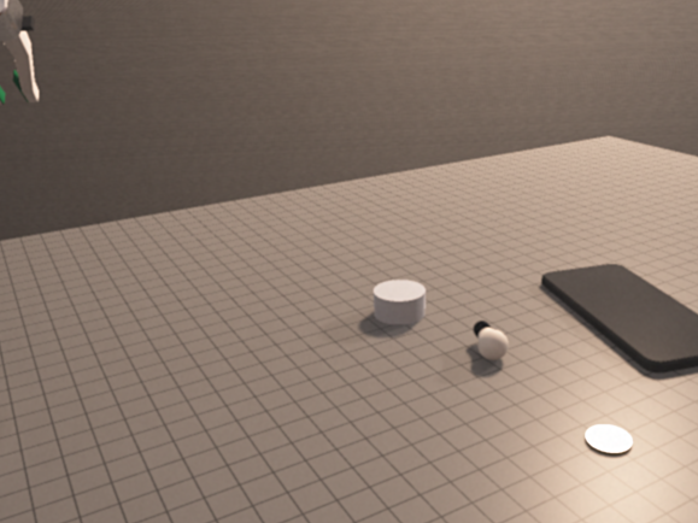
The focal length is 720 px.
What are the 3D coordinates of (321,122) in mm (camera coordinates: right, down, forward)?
(-103, -531, 2773)

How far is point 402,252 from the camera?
0.65 meters

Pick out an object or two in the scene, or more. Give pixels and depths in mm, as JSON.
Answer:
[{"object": "coin", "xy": [608, 440], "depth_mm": 378}, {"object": "phone", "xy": [641, 318], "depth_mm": 492}, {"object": "bulb", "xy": [490, 341], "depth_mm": 456}, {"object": "cap", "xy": [399, 301], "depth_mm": 510}]

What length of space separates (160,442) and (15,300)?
0.828ft

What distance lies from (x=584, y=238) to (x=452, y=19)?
7.153ft

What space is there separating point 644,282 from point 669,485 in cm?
23.4

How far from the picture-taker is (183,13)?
2.60 metres

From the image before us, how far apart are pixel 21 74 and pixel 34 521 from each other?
0.47m

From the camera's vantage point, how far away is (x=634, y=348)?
45.4 centimetres

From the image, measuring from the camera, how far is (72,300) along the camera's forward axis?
1.902 ft

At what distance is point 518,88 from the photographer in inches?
108.86

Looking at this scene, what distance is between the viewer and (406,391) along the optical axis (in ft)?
1.43

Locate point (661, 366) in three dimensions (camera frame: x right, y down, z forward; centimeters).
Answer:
(19.3, 6.5, 43.8)

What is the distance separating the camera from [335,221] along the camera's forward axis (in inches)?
29.02

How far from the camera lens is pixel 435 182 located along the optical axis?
857mm
